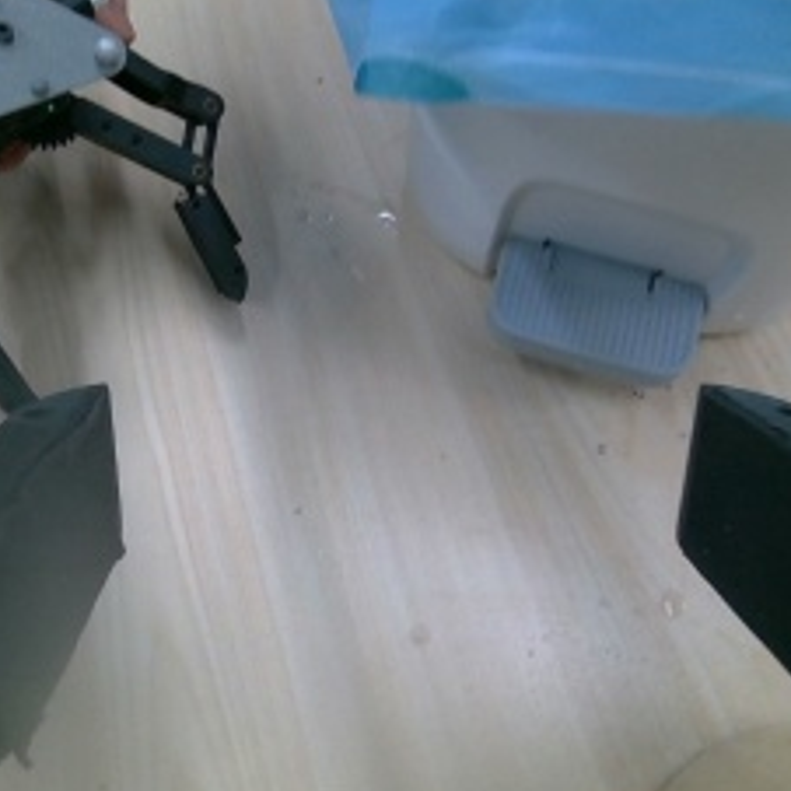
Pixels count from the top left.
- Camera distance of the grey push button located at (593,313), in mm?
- 252 mm
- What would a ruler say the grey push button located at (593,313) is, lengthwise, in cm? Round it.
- 7 cm
